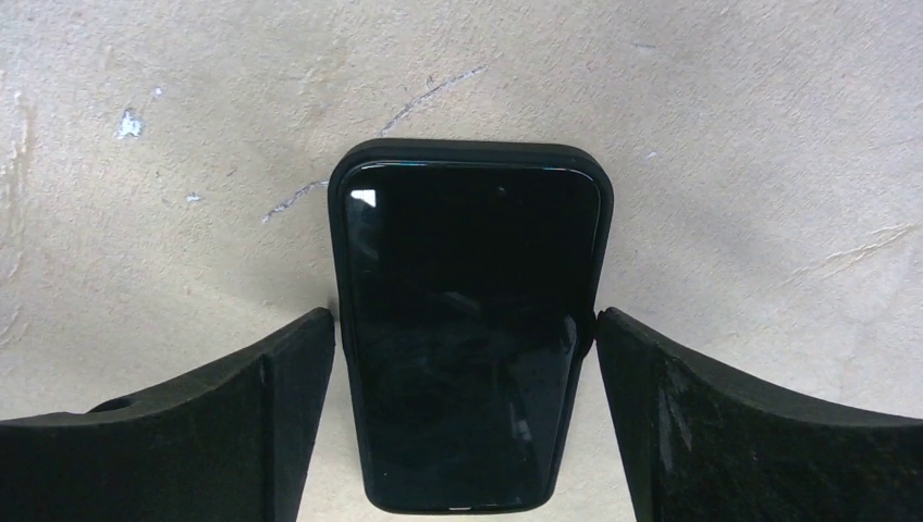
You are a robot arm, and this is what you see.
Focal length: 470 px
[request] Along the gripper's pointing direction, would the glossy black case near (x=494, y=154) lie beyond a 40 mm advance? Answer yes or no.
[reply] No.
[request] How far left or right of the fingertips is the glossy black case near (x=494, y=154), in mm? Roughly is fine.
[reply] Right by 8 mm.
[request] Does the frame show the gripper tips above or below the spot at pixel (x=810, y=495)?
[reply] Above.
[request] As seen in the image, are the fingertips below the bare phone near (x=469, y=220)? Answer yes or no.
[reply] Yes.
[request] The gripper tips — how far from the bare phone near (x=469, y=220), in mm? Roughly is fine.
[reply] 36 mm.
